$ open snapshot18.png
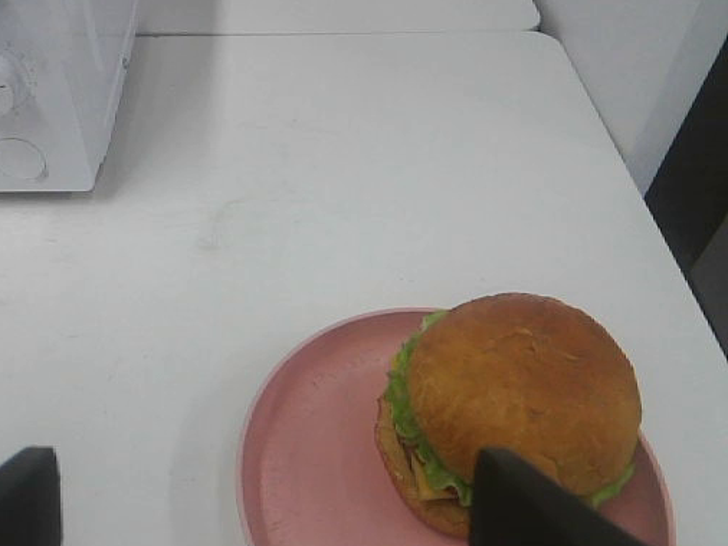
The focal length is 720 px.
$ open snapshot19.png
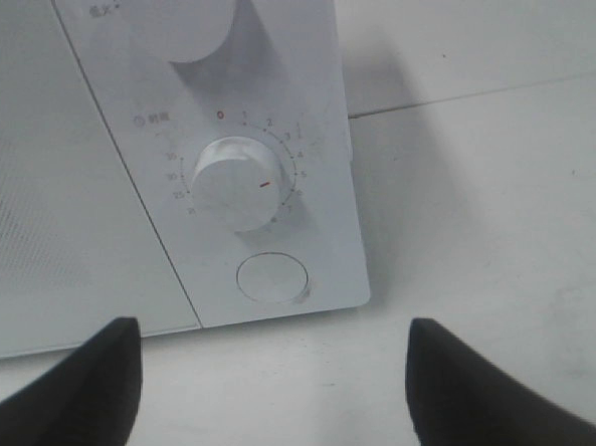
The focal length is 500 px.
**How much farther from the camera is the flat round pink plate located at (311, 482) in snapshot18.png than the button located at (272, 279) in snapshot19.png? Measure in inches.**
5.1 inches.

